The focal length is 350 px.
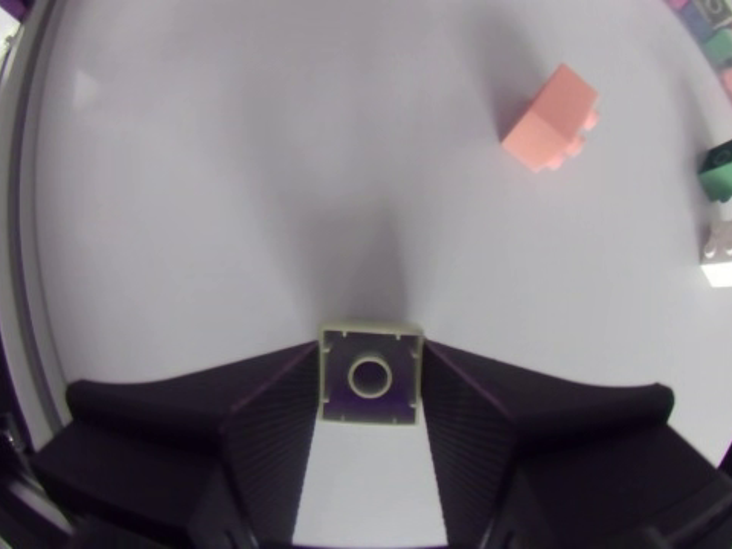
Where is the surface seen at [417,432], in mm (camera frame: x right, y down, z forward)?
(19, 61, 123)

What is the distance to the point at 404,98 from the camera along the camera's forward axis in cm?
12.8

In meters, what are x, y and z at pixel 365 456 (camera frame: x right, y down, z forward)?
(-0.001, 0.072, 0.123)

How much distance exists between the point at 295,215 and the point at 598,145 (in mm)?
138

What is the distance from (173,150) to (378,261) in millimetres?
104

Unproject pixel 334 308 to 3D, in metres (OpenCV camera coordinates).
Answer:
(-0.011, 0.013, 0.126)

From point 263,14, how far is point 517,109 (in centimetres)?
13.2

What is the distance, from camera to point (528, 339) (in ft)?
0.403

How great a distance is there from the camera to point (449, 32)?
129mm

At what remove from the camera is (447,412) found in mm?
73

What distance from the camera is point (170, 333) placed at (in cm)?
12.8

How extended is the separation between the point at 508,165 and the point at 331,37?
3.84 inches

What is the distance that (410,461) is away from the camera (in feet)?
0.402

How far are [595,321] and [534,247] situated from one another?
43mm

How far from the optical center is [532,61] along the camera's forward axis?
127 millimetres

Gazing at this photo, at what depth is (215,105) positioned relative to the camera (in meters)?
0.131

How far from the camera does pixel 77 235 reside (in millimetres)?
131

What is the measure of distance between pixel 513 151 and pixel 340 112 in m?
0.071
